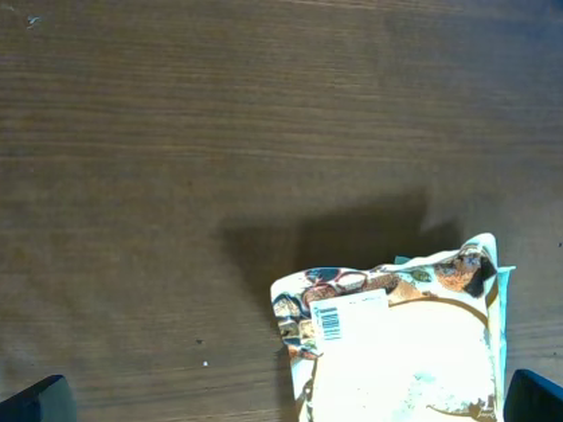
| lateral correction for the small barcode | right |
